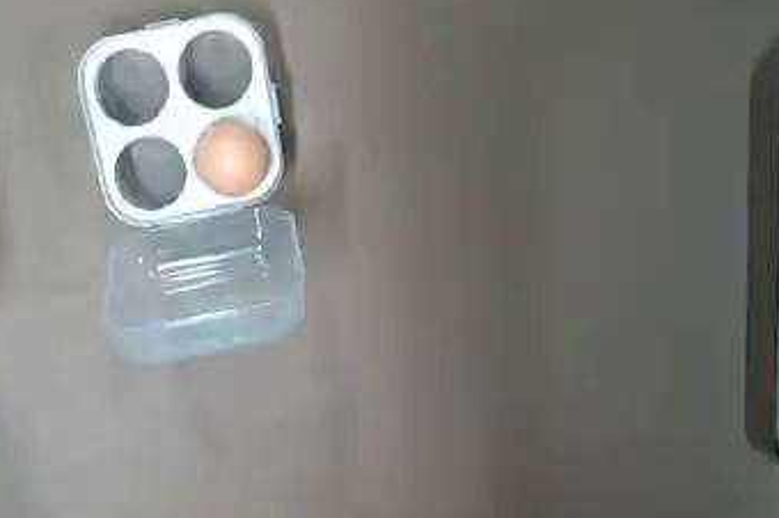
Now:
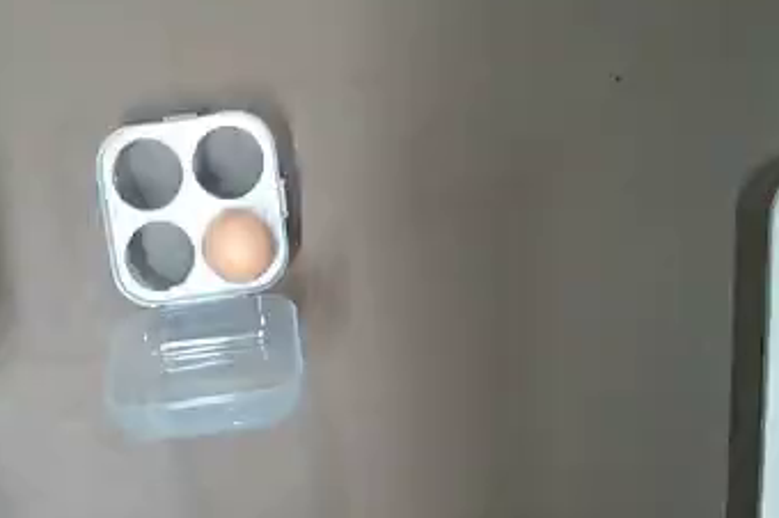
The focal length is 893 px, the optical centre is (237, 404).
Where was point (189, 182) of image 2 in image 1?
[175, 92]
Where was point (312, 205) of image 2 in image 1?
[305, 110]
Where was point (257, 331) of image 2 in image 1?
[256, 245]
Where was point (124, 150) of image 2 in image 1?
[106, 62]
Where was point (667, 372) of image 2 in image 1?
[681, 266]
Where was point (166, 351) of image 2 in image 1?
[163, 272]
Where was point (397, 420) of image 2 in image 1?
[404, 331]
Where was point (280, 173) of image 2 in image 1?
[271, 77]
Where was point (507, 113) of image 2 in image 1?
[506, 0]
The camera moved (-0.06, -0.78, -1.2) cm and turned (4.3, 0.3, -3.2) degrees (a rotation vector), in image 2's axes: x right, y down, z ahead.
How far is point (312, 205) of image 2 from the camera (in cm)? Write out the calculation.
Same point in image 1: (305, 110)
Lens distortion: small
Without the rotation = (305, 110) rotated by (-4.3, -0.3, 3.2) degrees = (313, 187)
Shift in y = 187 - 205 = -18 px
Pixels from centre = 187 - 404 = -217 px
Depth = (focal length * move down - pixels from centre * move ahead) / shift = (893 * (-0.78) - (-217) * (-1.2)) / (-18) = (-696.54 - 260.4) / (-18) = -956.94 / (-18) = 53.2 cm
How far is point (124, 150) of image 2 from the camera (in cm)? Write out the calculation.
Same point in image 1: (106, 62)
Lens distortion: small
Without the rotation = (106, 62) rotated by (-4.3, -0.3, 3.2) degrees = (122, 130)
Shift in y = 130 - 150 = -20 px
Pixels from centre = 130 - 404 = -274 px
Depth = (focal length * move down - pixels from centre * move ahead) / shift = (893 * (-0.78) - (-274) * (-1.2)) / (-20) = (-696.54 - 328.8) / (-20) = -1025.34 / (-20) = 51.3 cm
